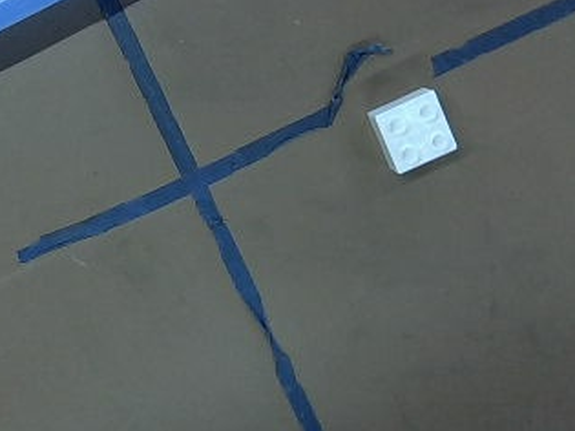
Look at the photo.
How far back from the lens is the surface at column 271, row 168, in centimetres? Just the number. 44.1
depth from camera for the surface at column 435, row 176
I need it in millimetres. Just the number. 449
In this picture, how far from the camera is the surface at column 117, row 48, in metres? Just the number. 0.421
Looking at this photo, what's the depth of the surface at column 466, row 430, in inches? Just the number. 18.8
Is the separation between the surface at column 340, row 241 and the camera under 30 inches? yep
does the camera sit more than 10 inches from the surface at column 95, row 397 yep
